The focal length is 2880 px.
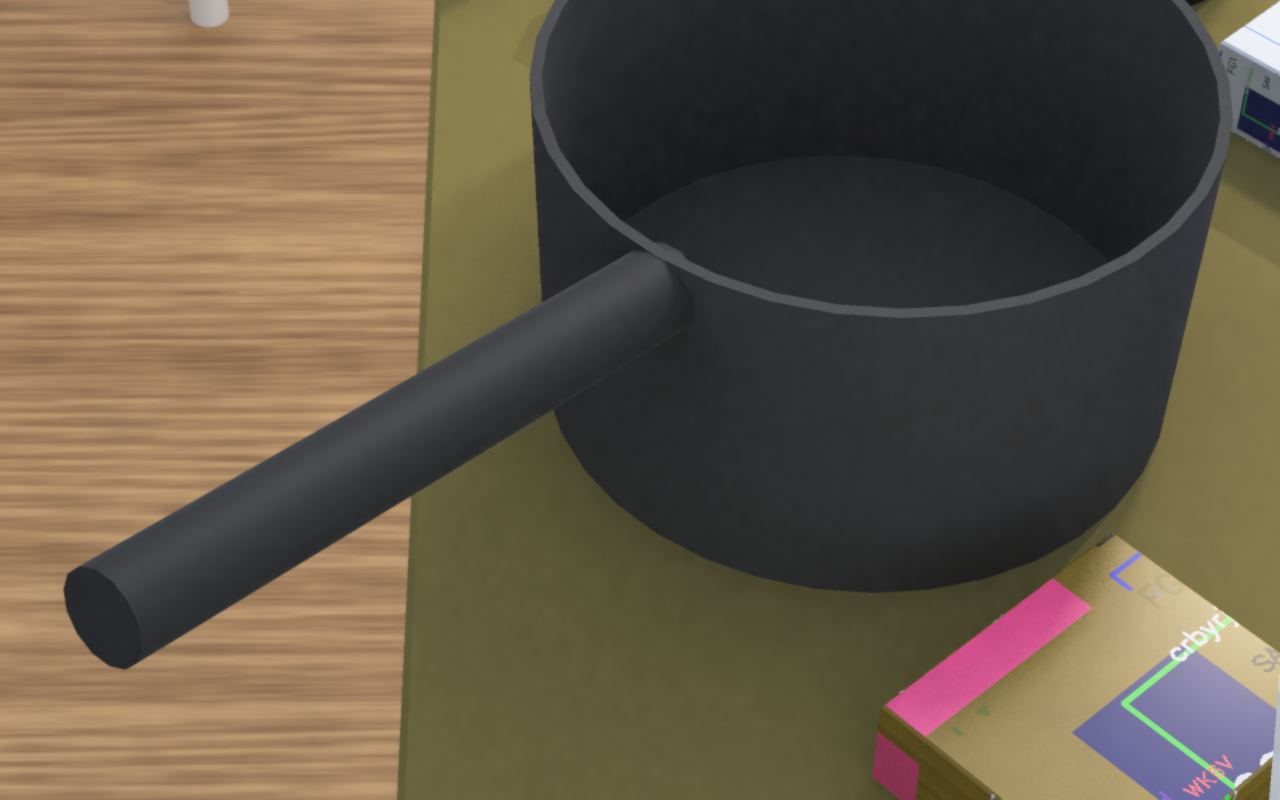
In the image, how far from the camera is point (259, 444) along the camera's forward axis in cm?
184.3

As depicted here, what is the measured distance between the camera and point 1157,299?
0.68 meters

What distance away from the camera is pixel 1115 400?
0.69m

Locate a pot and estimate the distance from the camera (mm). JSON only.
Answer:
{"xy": [766, 383], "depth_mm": 661}

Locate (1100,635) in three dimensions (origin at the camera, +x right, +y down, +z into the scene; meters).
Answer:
(0.106, 0.054, 0.663)

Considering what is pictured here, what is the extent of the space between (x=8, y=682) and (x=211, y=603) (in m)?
1.19

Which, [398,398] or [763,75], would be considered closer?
[398,398]

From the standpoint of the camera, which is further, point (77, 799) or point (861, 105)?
point (77, 799)

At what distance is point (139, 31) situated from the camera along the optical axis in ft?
7.04

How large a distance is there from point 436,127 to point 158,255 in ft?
3.83

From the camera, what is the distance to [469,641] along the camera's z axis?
0.69 m

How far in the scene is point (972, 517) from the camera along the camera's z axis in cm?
69.3

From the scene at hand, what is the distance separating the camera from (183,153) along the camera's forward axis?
6.715 ft

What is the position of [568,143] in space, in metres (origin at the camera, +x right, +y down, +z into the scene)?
(-0.019, -0.067, 0.748)

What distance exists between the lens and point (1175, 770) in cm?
63.6

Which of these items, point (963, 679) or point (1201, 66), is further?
point (1201, 66)

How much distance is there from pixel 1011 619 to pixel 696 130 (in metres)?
0.20

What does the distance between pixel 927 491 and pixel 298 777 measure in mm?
1026
